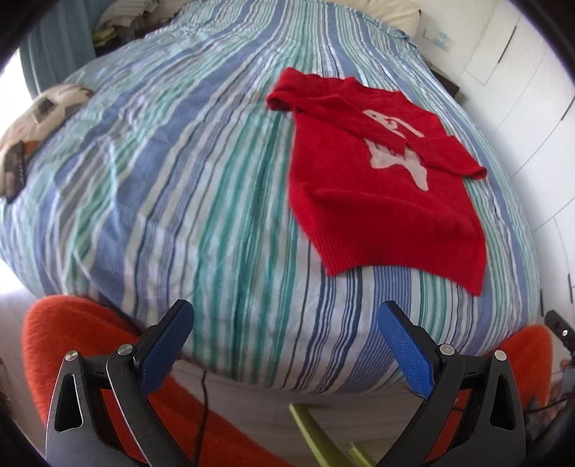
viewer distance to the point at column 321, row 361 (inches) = 8.4
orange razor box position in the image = no orange razor box visible
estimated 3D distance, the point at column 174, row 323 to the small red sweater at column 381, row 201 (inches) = 9.5
